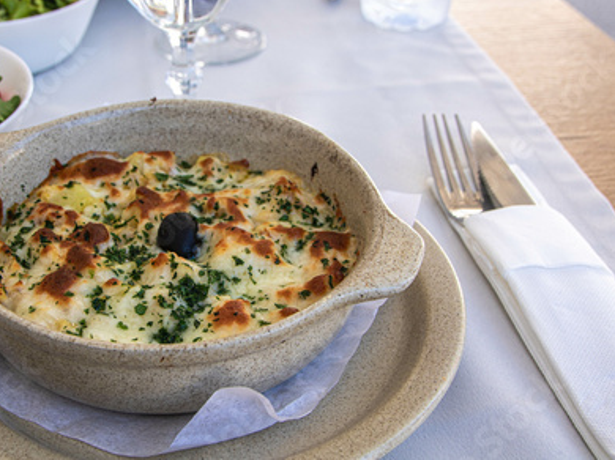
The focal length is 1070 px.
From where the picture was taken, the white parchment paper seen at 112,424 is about 16.0 in away.
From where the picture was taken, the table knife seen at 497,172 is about 20.5 in away.
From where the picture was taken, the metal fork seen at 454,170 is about 20.9 in away.
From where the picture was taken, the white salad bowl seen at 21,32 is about 24.2 in away.
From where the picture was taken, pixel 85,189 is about 19.0 in away.
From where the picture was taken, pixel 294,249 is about 17.9 in away.
